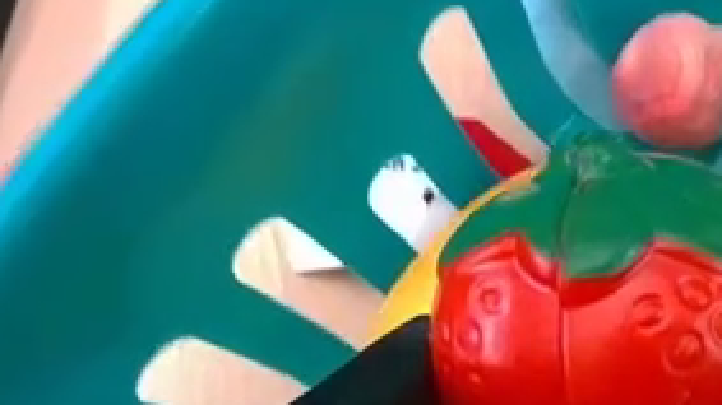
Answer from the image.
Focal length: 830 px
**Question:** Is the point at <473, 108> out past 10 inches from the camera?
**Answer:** No.

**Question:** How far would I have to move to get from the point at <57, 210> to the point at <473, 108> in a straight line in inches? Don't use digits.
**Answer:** Three inches.

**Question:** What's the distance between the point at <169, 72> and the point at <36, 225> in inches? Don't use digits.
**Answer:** One inch.

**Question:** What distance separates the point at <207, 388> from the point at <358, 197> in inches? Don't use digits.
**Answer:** Two inches.

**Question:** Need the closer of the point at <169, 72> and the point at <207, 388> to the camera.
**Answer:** The point at <169, 72>.

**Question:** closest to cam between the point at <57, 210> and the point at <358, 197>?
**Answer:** The point at <57, 210>.

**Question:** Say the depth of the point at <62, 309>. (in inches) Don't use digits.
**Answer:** Five inches.

